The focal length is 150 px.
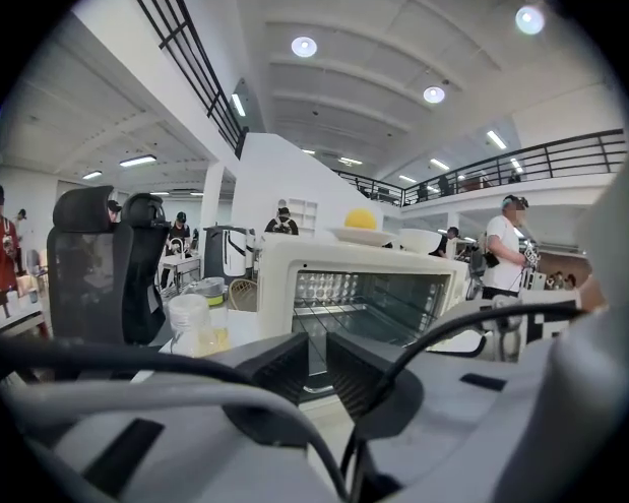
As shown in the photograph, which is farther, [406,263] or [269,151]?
[269,151]

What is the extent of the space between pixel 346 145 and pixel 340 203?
2846 millimetres

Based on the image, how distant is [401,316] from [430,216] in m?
5.206

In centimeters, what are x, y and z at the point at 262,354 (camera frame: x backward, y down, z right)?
(-6.5, 5.1, -2.6)

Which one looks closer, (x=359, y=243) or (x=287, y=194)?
(x=359, y=243)

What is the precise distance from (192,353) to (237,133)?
15.667 ft

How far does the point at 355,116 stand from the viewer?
4075mm

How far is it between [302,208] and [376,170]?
147.04 inches

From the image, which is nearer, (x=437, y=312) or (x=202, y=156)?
(x=437, y=312)

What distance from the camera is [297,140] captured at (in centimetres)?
474.1

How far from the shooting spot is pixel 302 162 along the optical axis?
3553 mm

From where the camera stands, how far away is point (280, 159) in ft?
11.415

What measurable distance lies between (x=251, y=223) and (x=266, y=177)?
3.883 feet

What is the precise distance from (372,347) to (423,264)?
0.554 ft

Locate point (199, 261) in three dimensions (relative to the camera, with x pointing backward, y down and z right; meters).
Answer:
(-2.411, 0.174, -2.084)

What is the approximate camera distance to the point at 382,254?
0.156 meters

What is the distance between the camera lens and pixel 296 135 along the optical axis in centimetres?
468.3

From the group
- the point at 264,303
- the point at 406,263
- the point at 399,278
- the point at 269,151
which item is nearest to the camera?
the point at 264,303

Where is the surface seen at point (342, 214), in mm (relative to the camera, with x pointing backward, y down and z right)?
(-3767, -926, 714)

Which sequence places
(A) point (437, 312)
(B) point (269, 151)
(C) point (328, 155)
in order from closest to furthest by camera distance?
(A) point (437, 312), (B) point (269, 151), (C) point (328, 155)

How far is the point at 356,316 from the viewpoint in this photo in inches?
16.05

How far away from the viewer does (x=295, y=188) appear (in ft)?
11.661

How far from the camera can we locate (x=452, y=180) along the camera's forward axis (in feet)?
11.276
